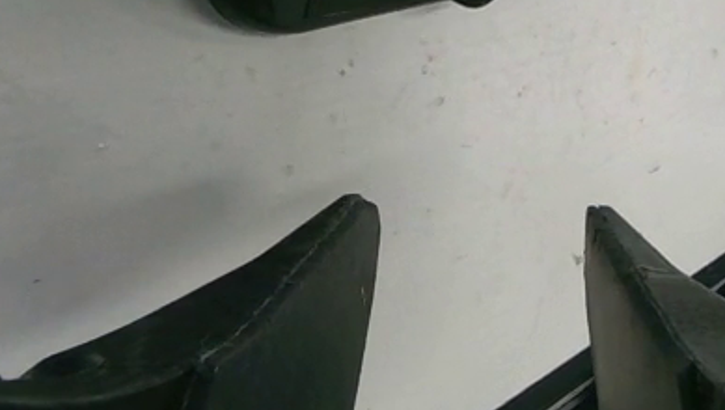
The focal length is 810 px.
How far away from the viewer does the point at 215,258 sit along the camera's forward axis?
0.682 feet

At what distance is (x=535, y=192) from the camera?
0.873 feet

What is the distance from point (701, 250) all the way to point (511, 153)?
0.130m

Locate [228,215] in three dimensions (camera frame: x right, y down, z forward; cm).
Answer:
(-3.2, 0.2, 20.7)

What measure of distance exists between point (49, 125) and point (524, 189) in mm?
145

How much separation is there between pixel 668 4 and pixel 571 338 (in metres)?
0.130

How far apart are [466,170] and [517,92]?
3.1 cm

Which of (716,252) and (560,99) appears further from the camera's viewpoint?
(716,252)

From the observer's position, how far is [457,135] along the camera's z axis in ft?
0.793

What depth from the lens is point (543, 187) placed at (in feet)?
0.879

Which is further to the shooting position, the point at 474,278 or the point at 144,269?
the point at 474,278

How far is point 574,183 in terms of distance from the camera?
277mm

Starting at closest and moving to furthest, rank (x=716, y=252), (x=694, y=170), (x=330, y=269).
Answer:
(x=330, y=269)
(x=694, y=170)
(x=716, y=252)

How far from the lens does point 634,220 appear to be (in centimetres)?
30.1

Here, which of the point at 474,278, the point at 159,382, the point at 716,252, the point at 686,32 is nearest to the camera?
the point at 159,382

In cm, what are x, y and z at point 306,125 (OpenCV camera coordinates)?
(-1.4, -2.1, 21.3)

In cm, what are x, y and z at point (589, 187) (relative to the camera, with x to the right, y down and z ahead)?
(8.2, -0.6, 28.1)

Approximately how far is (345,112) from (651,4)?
13.5 cm

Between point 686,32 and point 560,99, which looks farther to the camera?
point 686,32

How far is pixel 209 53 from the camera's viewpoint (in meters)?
0.195

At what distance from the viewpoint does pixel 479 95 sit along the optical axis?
0.243 m

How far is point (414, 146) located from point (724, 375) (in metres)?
0.169

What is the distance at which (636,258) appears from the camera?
107 mm
